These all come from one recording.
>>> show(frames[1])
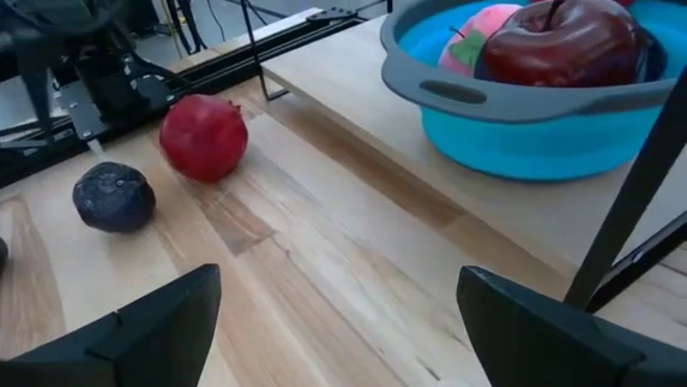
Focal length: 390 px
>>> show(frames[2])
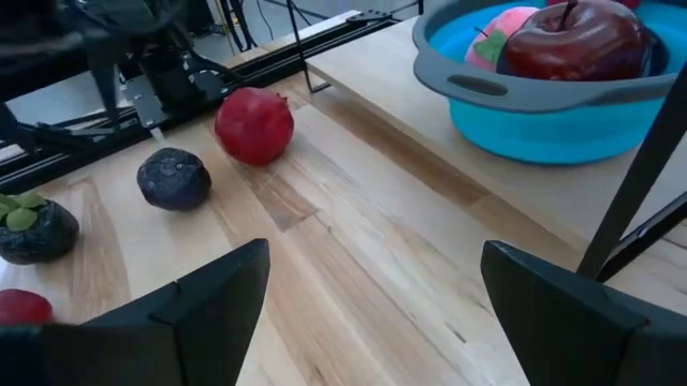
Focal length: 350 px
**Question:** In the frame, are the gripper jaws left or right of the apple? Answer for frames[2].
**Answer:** Left

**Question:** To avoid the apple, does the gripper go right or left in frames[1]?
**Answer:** Left

